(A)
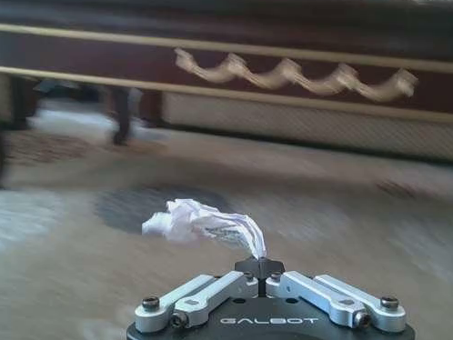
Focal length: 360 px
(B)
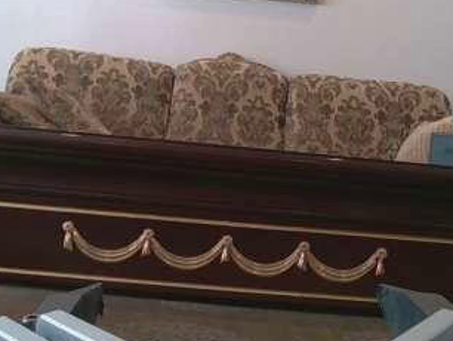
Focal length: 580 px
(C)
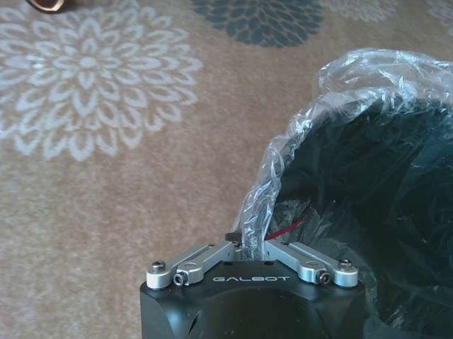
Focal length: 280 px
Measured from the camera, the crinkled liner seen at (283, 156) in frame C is 0.174 m away.
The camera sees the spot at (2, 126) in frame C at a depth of 0.460 m.
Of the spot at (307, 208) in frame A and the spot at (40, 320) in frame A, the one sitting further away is the spot at (307, 208) in frame A.
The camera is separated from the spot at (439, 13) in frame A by 0.610 m.
